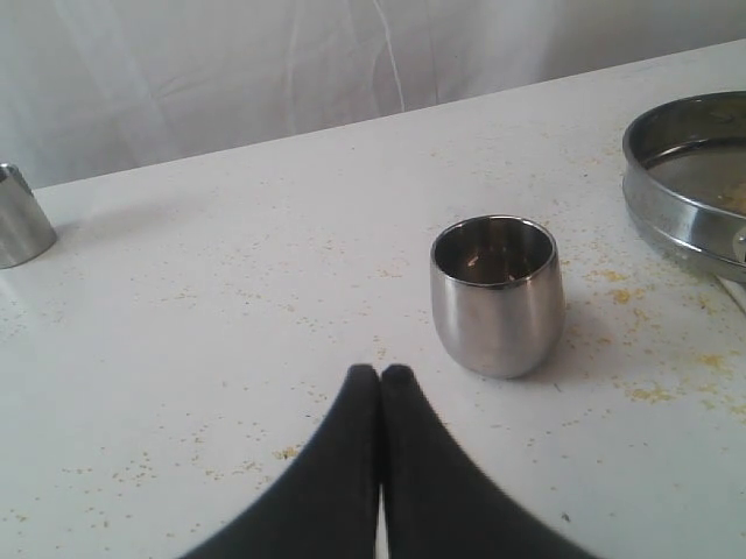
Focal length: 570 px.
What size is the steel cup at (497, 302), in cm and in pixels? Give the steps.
Physical size: about 9.1 cm
Endpoints: (497, 216), (497, 377)
Size in pixels = 377 - 216 = 161 px
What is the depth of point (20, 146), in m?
0.774
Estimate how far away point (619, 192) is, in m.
0.470
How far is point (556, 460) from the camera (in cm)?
27.4
